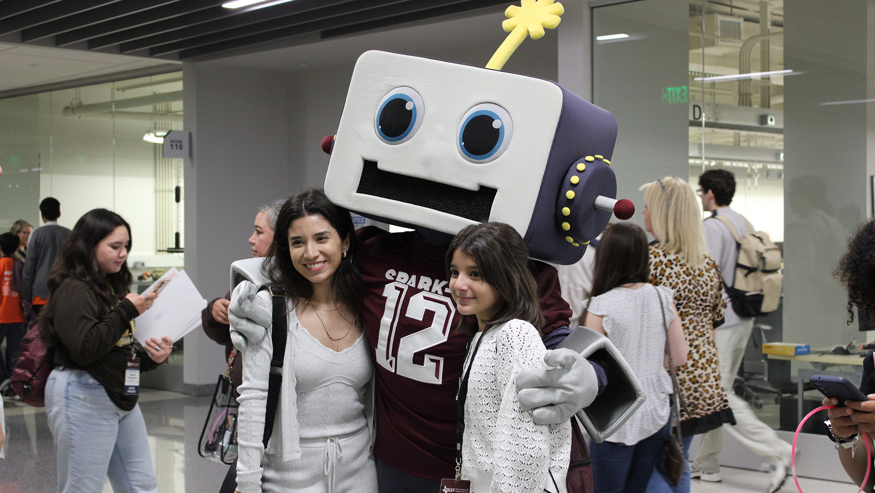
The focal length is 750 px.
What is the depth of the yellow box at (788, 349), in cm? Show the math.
Endpoints: (762, 347), (810, 350)
Actual size ≈ 29.0 cm
Size in pixels = √((810 - 762)² + (350 - 347)²) = 48 px
Depth = focal length · actual size / size in pixels = 750 · 29.0 / 48 = 453.1 cm
